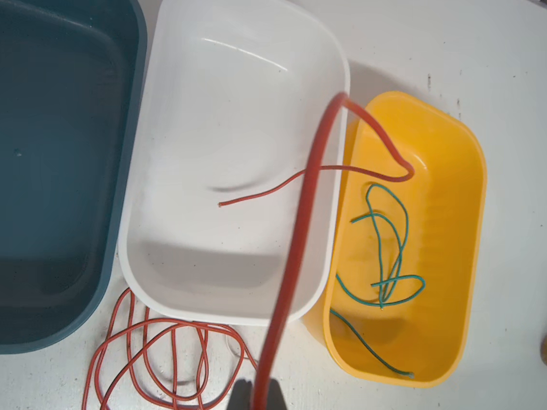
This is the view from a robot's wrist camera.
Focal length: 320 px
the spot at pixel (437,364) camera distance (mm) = 338
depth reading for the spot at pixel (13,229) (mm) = 224
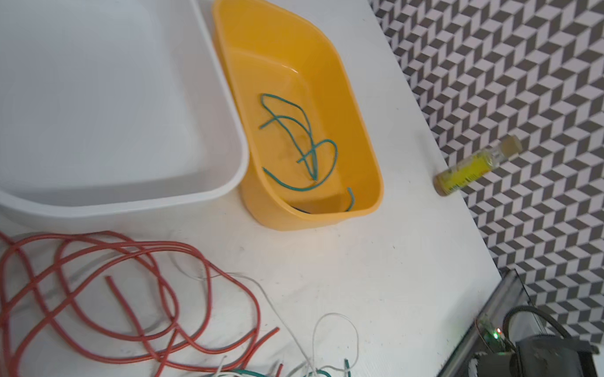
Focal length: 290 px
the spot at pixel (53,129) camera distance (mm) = 262
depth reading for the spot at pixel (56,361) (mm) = 201
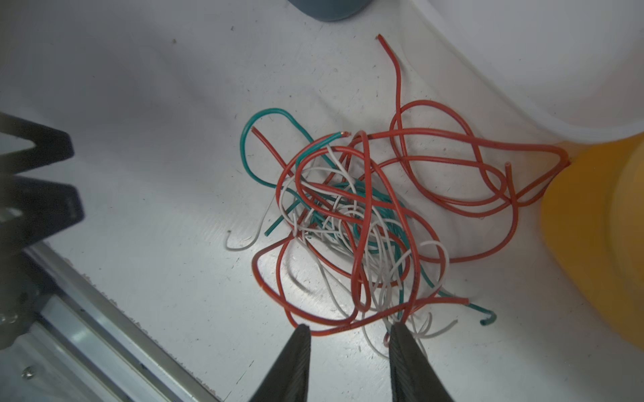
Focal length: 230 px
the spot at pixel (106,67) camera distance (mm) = 206
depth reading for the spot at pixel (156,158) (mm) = 199
